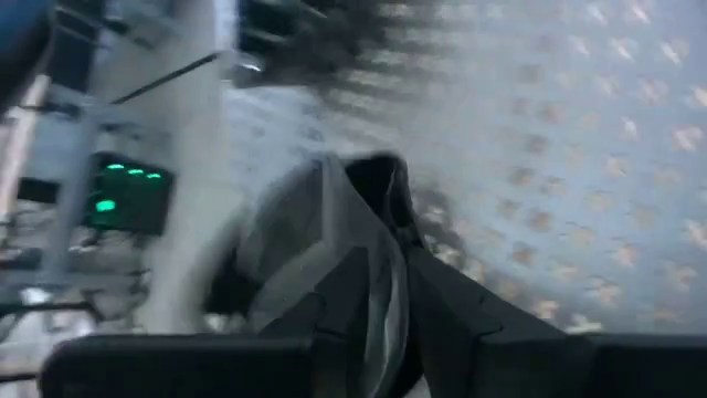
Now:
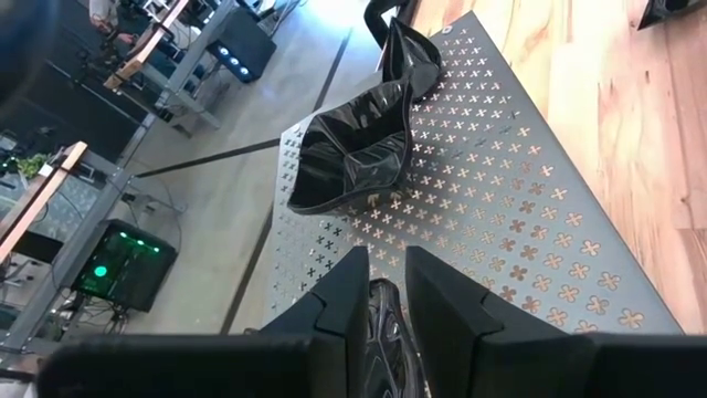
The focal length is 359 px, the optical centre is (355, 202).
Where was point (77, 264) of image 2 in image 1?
[80, 202]
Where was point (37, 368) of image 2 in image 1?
[80, 297]
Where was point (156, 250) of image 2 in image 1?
[156, 176]
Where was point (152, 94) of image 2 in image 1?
[98, 4]
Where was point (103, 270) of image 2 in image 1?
[109, 203]
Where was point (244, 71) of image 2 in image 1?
out of view
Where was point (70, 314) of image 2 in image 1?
[91, 249]
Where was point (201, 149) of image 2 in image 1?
[170, 62]
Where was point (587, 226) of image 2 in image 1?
[662, 21]
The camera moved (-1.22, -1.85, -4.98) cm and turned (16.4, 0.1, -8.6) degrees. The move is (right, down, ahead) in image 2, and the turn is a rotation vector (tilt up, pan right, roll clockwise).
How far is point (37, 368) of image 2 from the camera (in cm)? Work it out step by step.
Match in image 1: (80, 297)
Lens distortion: small
With the camera's turn undone = (80, 297) rotated by (-16.4, -0.1, 8.6) degrees = (28, 369)
Disparity in x = 28 - 37 = -9 px, too small to triangulate
Depth ≈ 229.2 cm
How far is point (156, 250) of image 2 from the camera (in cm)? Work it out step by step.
Match in image 1: (156, 176)
Lens distortion: small
With the camera's turn undone = (156, 176) rotated by (-16.4, -0.1, 8.6) degrees = (152, 249)
Disparity in x = 152 - 156 = -4 px, too small to triangulate
Depth ≈ 238.5 cm
